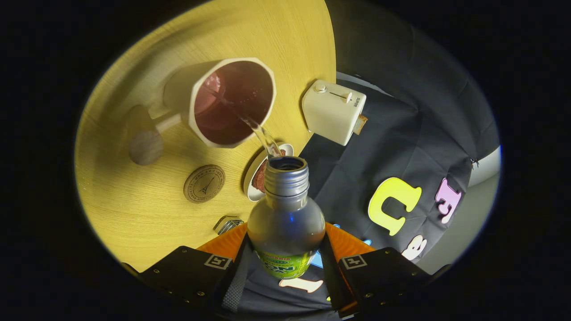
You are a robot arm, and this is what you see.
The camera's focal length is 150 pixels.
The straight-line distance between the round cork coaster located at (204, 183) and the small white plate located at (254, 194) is 16 centimeters.
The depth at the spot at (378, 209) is 59 centimeters.
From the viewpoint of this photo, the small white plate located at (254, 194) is 38 centimeters away.
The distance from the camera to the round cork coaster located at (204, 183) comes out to 24 centimeters.
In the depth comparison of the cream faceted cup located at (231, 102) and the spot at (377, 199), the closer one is the cream faceted cup located at (231, 102).
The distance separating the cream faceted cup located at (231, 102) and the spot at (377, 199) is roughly 73 centimeters.
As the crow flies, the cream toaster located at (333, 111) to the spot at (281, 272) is 40 centimeters.
